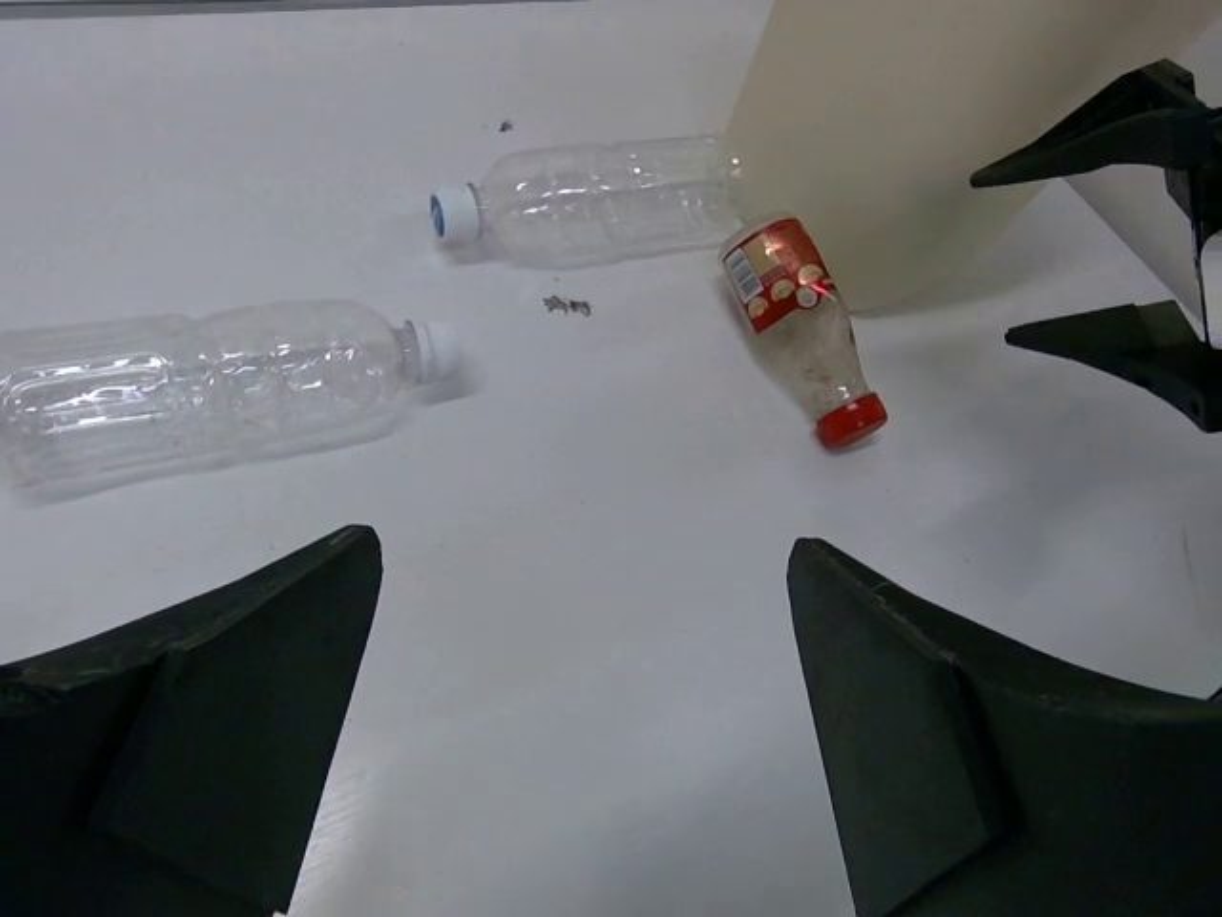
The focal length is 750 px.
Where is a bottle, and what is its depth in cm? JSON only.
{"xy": [107, 402], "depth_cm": 32.4}
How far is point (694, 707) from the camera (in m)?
0.36
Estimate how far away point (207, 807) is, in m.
0.09
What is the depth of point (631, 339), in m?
0.47
